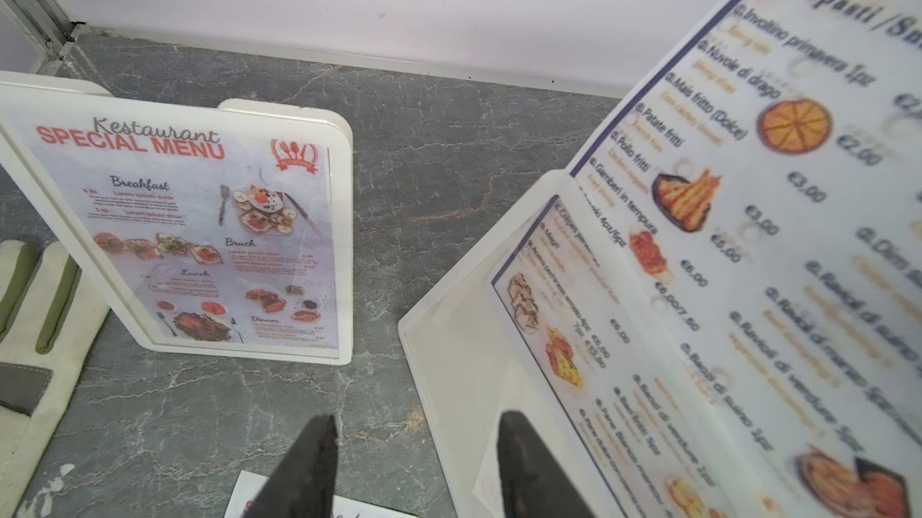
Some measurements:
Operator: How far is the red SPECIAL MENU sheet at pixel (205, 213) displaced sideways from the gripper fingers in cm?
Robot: Left by 10.8 centimetres
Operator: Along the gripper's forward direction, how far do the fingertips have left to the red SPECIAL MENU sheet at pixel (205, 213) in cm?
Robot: 12.2 centimetres
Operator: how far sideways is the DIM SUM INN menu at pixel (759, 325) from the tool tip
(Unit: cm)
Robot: Right by 10.6 centimetres
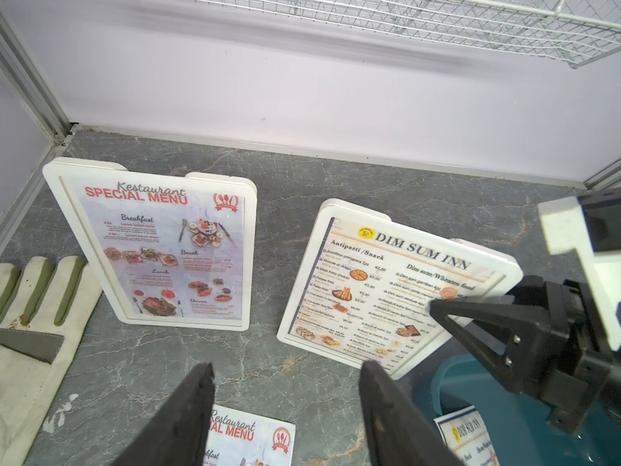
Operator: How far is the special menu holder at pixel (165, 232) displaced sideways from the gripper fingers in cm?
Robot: Left by 10.7 centimetres
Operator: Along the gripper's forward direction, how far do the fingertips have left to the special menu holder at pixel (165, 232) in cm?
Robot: 15.4 centimetres
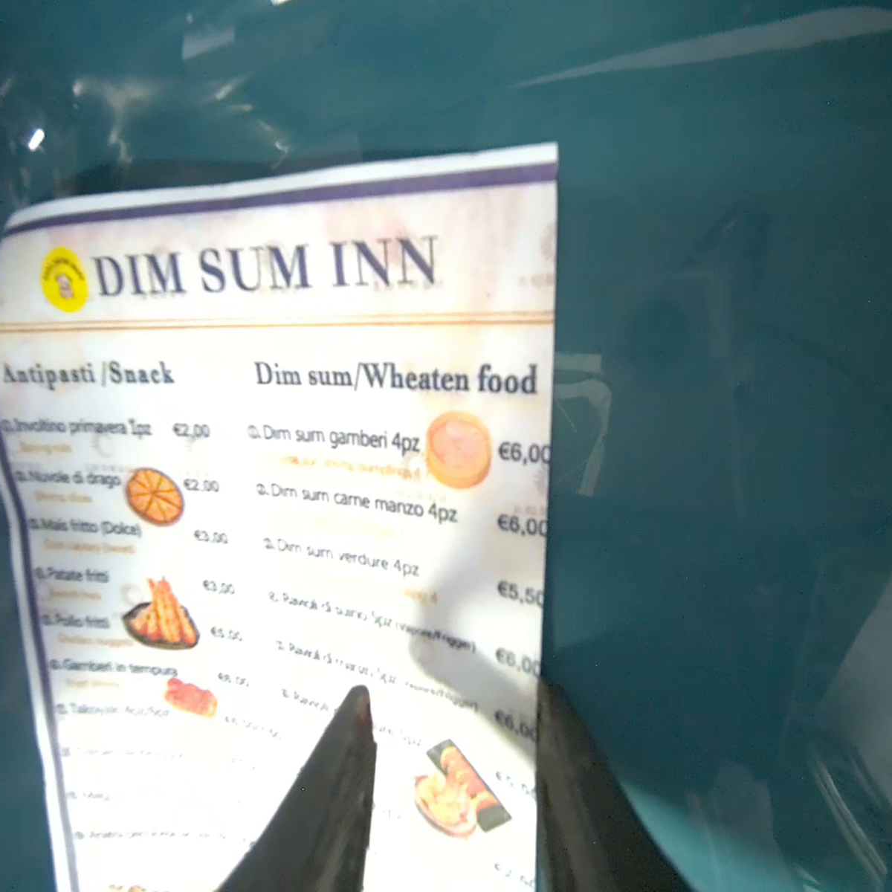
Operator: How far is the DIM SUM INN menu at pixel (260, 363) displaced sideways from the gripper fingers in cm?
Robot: Left by 3.5 centimetres
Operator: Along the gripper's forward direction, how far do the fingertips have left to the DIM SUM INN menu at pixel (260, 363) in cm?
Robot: 2.3 centimetres
